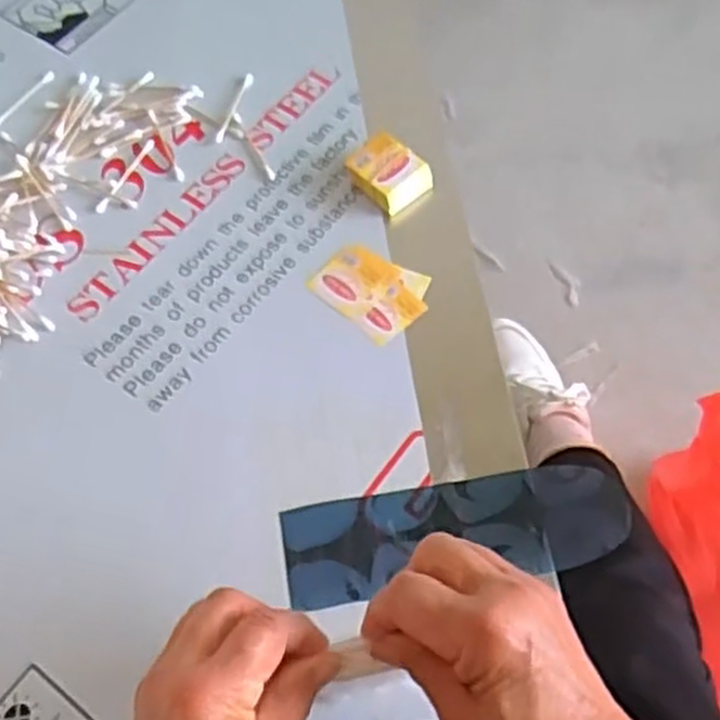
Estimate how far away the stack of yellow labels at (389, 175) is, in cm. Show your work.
Opposite edges: (361, 144), (418, 200)
Physical span: about 5.6 cm
Apparent span = sqrt((418 - 361)^2 + (200 - 144)^2) = 80 px
Focal length: about 840 px
Distance = focal length * physical span / apparent span = 840 * 5.6 / 80 = 58.8 cm
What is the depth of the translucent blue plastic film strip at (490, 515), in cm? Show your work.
Opposite edges: (285, 560), (629, 509)
Physical span: about 19.8 cm
Apparent span = sqrt((629 - 285)^2 + (560 - 509)^2) = 348 px
Distance = focal length * physical span / apparent span = 840 * 19.8 / 348 = 47.8 cm
